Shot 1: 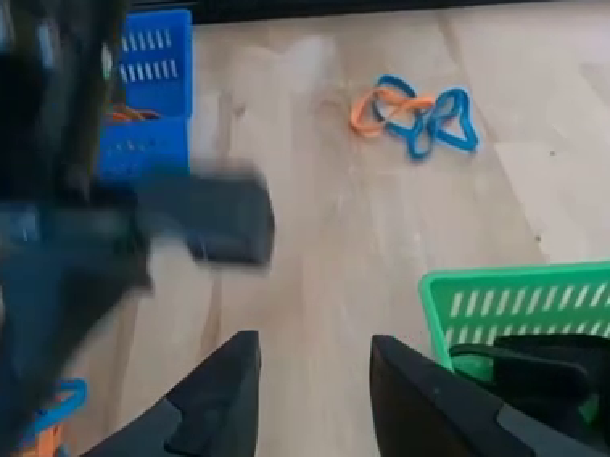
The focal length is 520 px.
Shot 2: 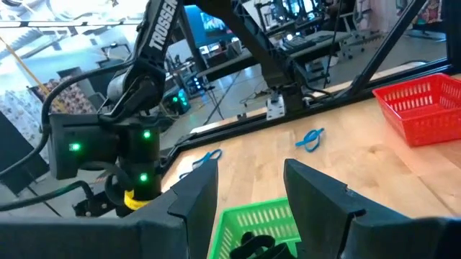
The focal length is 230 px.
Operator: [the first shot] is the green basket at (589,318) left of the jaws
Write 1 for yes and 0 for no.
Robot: 0
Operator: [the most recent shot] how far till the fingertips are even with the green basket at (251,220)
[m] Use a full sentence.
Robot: The forward offset of the green basket at (251,220) from the gripper's fingertips along the tool axis is 0.139 m.
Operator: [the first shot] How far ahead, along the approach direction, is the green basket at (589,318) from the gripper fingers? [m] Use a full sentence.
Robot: Moving straight along its axis, the tool tip reaches the level of the green basket at (589,318) after 0.120 m.
